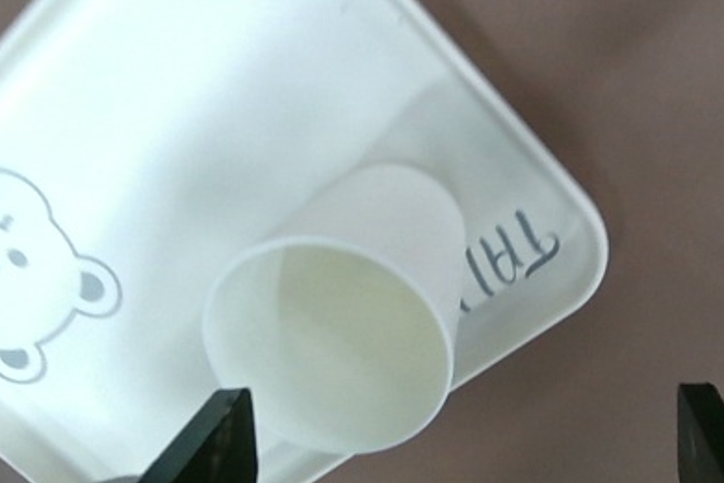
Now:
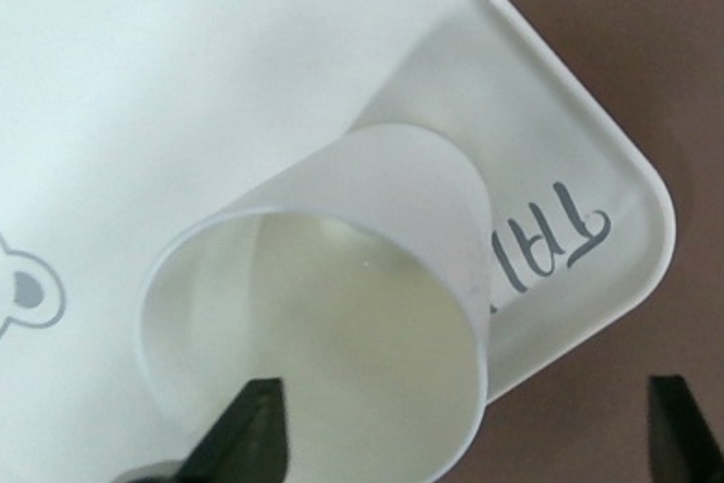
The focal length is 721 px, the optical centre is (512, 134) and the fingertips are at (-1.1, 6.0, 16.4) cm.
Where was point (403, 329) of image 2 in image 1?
[395, 325]
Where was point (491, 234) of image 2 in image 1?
[465, 251]
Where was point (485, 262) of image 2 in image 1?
[458, 276]
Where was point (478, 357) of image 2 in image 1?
[447, 351]
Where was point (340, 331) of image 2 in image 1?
[347, 326]
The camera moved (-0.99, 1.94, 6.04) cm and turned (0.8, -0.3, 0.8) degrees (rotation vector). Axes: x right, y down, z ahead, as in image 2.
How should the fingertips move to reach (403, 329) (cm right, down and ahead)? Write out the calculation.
Same point in image 1: (395, 325)
Lens distortion: small
Without the rotation = (395, 325) rotated by (-0.8, 0.3, -0.8) degrees = (401, 337)
Disparity in y = 337 - 329 = 8 px, too small to triangulate
Depth ≈ 20.5 cm
Right of the camera = (x - centre x) * depth / focal length = (403 - 512) * 20.5 / 721 = -3.1 cm
Down from the camera = (y - centre y) * depth / focal length = (329 - 134) * 20.5 / 721 = 5.5 cm
Offset = (right, down, depth) - fingertips = (-3.1, 5.5, 20.5) - (-1.1, 6.0, 16.4) = (-2.0, -0.5, 4.1) cm
If I closed now, would that point be between the fingertips? no
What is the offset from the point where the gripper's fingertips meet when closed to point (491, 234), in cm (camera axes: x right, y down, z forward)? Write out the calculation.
Same point in image 1: (465, 251)
Lens distortion: small
Without the rotation = (465, 251) rotated by (-0.8, 0.3, -0.8) degrees = (470, 262)
Disparity in y = 262 - 234 = 28 px
Pixels from centre = 262 - 134 = 128 px
Depth = (focal length * move down - pixels from centre * move ahead) / disparity = (721 * 1.94 - 128 * 6.04) / 28 = (1398.74 - 773.12) / 28 = 625.62 / 28 = 22.3 cm
Right of the camera = (x - centre x) * depth / focal length = (491 - 512) * 22.3 / 721 = -0.6 cm
Down from the camera = (y - centre y) * depth / focal length = (234 - 134) * 22.3 / 721 = 3.1 cm
Offset = (right, down, depth) - fingertips = (-0.6, 3.1, 22.3) - (-1.1, 6.0, 16.4) = (0.5, -2.9, 5.9) cm
If I closed now, would that point be between the fingertips? no
